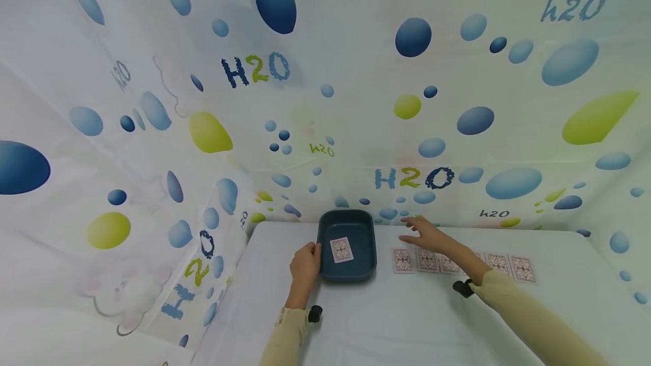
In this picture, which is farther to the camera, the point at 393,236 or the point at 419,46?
the point at 393,236

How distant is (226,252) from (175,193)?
27.0cm

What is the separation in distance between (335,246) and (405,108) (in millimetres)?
477

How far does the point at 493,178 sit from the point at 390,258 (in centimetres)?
36.0

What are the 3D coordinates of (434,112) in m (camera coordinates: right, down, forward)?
(0.208, -0.158, 0.496)

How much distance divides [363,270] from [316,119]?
0.47 m

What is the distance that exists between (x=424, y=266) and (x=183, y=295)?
579 mm

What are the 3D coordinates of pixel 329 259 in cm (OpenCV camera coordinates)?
(-1.0, 25.2, 71.3)

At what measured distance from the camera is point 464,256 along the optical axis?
0.47 m

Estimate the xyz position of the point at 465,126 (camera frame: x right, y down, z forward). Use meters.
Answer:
(0.280, -0.130, 0.515)

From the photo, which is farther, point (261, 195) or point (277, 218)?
point (277, 218)

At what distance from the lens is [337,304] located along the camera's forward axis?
609 millimetres

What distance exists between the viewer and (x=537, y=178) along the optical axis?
1.986 feet

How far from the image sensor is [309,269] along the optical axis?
22.63 inches

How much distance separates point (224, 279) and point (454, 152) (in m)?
0.68

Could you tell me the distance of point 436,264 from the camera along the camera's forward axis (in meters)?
0.67

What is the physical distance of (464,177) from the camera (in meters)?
0.62

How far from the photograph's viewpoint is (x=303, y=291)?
53.7cm

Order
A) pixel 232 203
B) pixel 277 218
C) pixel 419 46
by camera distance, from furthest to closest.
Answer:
1. pixel 277 218
2. pixel 232 203
3. pixel 419 46

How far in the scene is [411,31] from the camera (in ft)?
1.29

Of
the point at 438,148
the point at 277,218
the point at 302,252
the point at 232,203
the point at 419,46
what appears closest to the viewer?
the point at 419,46

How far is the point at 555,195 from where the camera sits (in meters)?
0.68
